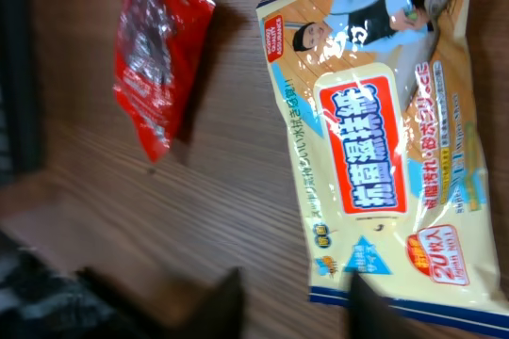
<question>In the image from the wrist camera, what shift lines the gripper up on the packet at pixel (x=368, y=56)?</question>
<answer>Right 1.6 inches and up 2.3 inches</answer>
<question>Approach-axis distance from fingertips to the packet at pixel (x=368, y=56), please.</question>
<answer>4.2 inches</answer>
